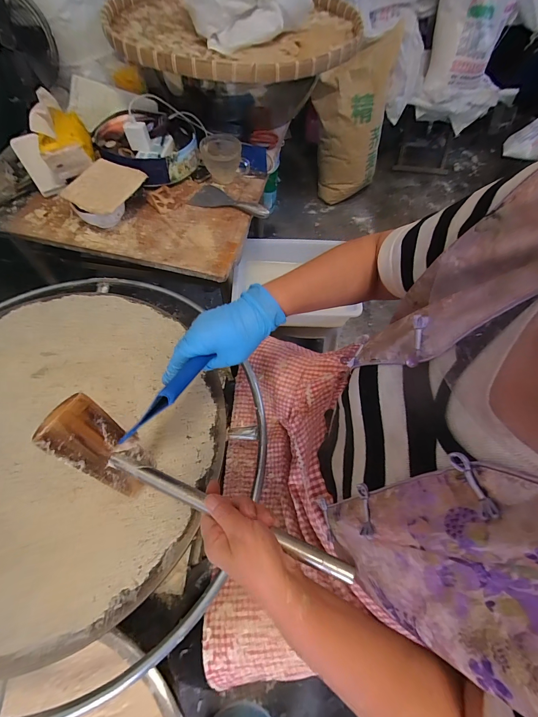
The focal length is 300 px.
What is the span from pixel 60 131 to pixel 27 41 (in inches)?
18.62

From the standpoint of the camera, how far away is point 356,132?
51.77 inches

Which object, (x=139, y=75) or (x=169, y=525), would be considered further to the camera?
(x=139, y=75)

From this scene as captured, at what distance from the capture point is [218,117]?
35.43 inches

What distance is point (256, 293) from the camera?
357 mm

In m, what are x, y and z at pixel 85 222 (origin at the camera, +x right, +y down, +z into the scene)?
(-0.455, -0.337, 0.735)

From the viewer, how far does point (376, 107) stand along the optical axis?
1.274m

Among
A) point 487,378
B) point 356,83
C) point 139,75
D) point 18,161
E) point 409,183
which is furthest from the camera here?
point 409,183

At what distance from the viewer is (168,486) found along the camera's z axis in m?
0.340

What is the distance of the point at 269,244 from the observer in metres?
0.911

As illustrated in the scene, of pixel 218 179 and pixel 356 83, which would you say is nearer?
pixel 218 179

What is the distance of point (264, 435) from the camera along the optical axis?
55.6 cm

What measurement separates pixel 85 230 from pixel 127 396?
478 millimetres

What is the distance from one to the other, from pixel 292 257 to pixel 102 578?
0.881 m

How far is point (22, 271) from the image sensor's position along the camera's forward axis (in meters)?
1.100

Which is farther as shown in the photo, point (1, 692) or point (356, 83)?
point (356, 83)

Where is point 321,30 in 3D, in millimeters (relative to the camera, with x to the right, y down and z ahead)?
(148, -941, 848)

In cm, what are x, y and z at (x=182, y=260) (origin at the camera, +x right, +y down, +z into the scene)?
(-20.6, -23.3, 70.7)

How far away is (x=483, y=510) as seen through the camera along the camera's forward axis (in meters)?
0.182

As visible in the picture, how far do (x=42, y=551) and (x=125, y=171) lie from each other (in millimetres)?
792

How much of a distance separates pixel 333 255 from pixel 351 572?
36.8cm

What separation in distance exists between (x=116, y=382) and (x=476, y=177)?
2233mm

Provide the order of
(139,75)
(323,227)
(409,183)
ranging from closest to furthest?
(139,75), (323,227), (409,183)
